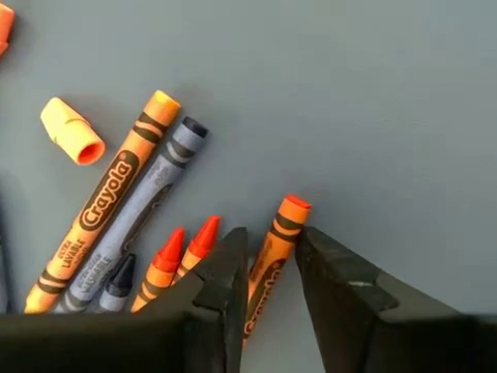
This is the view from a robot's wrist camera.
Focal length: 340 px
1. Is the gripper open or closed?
Partly open, around a crayon
2. how big is the loose orange stub near (72, 131) lengthwise
22 mm
3. Say the depth of the orange crayon near (272, 254).
102 mm
4. Am I right that the loose orange stub near (72, 131) is wider than 24 mm? Yes or no?
no
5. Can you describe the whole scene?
Several crayons in orange and dark bluish-grey shades lie on a plain grey surface, mostly toward the left. Two black gripper fingers reach in from the bottom edge, with an orange crayon between them. The right side of the surface is mostly bare.
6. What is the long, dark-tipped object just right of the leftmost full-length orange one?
It is a bluish-grey crayon.
